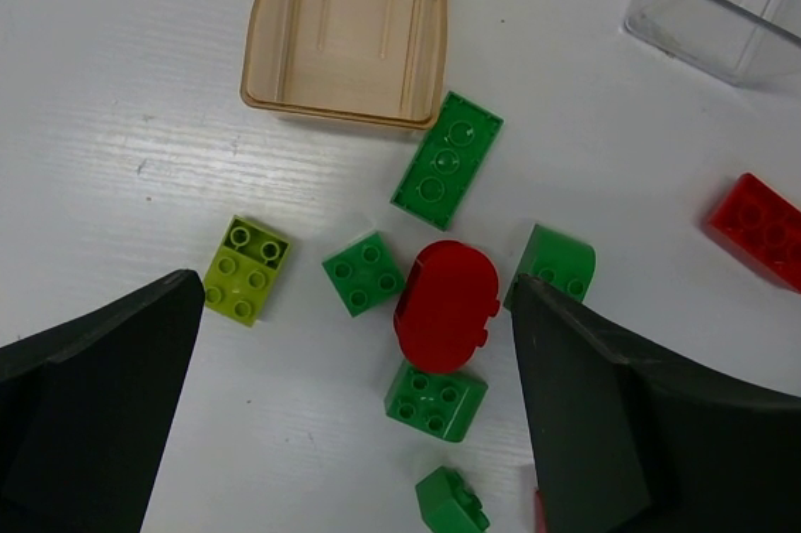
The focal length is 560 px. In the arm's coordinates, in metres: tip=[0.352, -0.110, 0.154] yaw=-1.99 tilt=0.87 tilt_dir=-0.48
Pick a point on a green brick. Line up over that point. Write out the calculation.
Green brick: at (364, 273)
Spot straight below the gripper: (342, 255)
Gap right in the image: about 0.011 m
Gap up in the image: about -0.009 m
Image right, in the arm's axes = (cos(yaw), sin(yaw)) = (cos(-1.99), sin(-1.99)) = (-0.407, -0.913)
Image up, in the arm's axes = (-sin(yaw), cos(yaw)) = (0.913, -0.407)
Move = gap right * image right + gap up * image up = 0.011 * (-0.407, -0.913) + (-0.009) * (0.913, -0.407) = (-0.013, -0.006) m
Target = tip + move = (0.352, -0.110) + (-0.013, -0.006) = (0.339, -0.116) m
Length of the move = sqrt((-0.013)^2 + (-0.006)^2) = 0.014 m
Lined up to begin with (within 0.02 m)? 0.014 < 0.02, so yes
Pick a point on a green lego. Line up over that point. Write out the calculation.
Green lego: at (449, 157)
Spot straight below the gripper: (342, 255)
Gap right in the image: about 0.055 m
Gap up in the image: about 0.049 m
Image right, in the arm's axes = (cos(yaw), sin(yaw)) = (cos(-1.99), sin(-1.99)) = (-0.407, -0.913)
Image up, in the arm's axes = (-sin(yaw), cos(yaw)) = (0.913, -0.407)
Move = gap right * image right + gap up * image up = 0.055 * (-0.407, -0.913) + 0.049 * (0.913, -0.407) = (0.022, -0.070) m
Target = tip + move = (0.352, -0.110) + (0.022, -0.070) = (0.374, -0.180) m
Length of the move = sqrt(0.022^2 + (-0.070)^2) = 0.073 m
Lined up to begin with (within 0.02 m)? 0.073 >= 0.02, so no
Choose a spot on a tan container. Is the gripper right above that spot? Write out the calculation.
Tan container: at (348, 21)
Spot straight below the gripper: (342, 255)
Gap right in the image: about 0.004 m
Gap up in the image: about 0.119 m
Image right, in the arm's axes = (cos(yaw), sin(yaw)) = (cos(-1.99), sin(-1.99)) = (-0.407, -0.913)
Image up, in the arm's axes = (-sin(yaw), cos(yaw)) = (0.913, -0.407)
Move = gap right * image right + gap up * image up = 0.004 * (-0.407, -0.913) + 0.119 * (0.913, -0.407) = (0.107, -0.052) m
Target = tip + move = (0.352, -0.110) + (0.107, -0.052) = (0.459, -0.162) m
Length of the move = sqrt(0.107^2 + (-0.052)^2) = 0.119 m
Lined up (within 0.02 m)? 0.119 >= 0.02, so no
